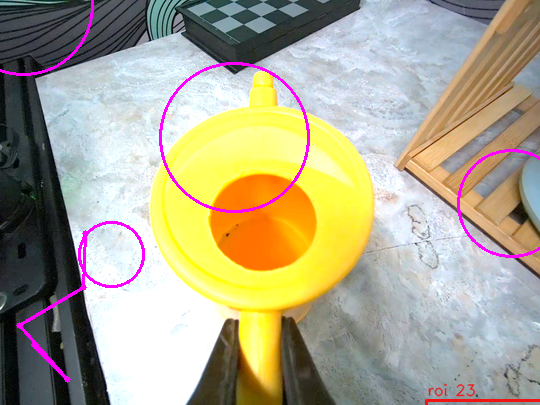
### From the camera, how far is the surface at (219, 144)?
The surface at (219, 144) sits about 10.5 cm away.

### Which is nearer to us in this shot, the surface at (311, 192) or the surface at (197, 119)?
I'd say the surface at (311, 192).

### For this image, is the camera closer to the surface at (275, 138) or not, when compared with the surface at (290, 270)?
No

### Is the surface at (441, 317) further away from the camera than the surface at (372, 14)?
No

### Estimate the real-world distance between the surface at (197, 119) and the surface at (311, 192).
About 23.1 cm apart.

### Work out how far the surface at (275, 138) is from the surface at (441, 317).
Roughly 18.7 cm in a straight line.

